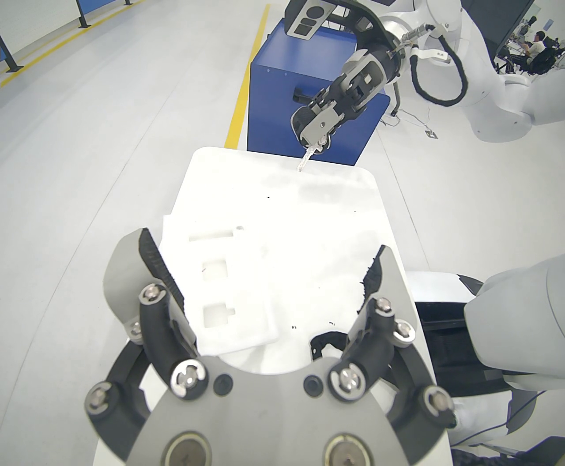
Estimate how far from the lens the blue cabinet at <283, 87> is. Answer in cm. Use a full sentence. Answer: The range from the camera to the blue cabinet at <283, 87> is 60.1 cm.
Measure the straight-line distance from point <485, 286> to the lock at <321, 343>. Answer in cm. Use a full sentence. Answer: The distance from point <485, 286> to the lock at <321, 343> is 43.8 cm.
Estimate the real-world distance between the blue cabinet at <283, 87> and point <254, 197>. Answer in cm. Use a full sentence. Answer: The blue cabinet at <283, 87> and point <254, 197> sit about 33.7 cm from each other.
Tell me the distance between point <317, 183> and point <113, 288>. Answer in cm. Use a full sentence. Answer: In the real scene, point <317, 183> and point <113, 288> are separated by 64.7 cm, point to point.
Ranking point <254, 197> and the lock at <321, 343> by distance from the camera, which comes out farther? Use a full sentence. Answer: Of point <254, 197> and the lock at <321, 343>, the one with the larger depth is point <254, 197>.
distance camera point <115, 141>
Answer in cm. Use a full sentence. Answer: Relative to the camera, point <115, 141> sits at a depth of 150.0 cm.
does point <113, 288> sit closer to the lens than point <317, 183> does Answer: Yes
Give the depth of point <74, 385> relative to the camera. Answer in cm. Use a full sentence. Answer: From the lens, point <74, 385> is about 75.4 cm away.
